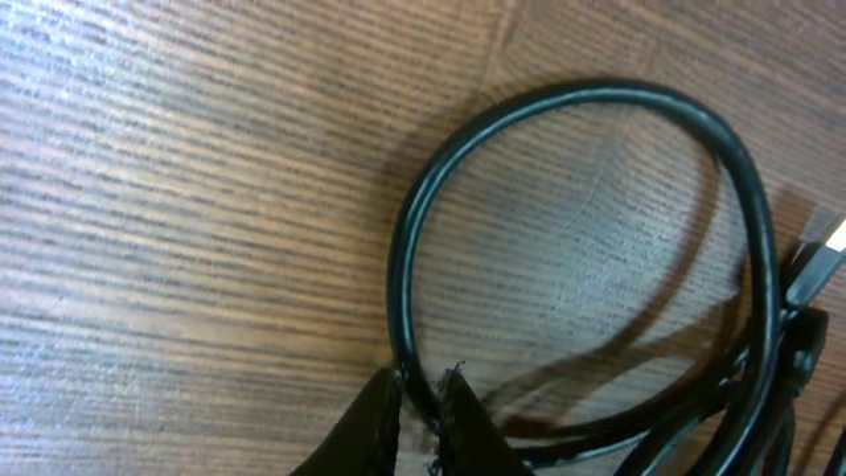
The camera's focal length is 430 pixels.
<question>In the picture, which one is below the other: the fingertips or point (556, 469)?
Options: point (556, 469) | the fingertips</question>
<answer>point (556, 469)</answer>
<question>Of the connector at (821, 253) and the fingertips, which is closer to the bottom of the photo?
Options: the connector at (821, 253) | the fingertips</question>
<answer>the fingertips</answer>
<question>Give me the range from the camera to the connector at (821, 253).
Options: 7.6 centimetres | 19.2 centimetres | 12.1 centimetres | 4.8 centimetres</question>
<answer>12.1 centimetres</answer>
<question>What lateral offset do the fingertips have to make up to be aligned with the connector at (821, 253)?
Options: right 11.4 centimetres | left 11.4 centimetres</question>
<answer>right 11.4 centimetres</answer>
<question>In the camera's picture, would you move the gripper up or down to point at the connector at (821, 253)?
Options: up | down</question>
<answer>up</answer>
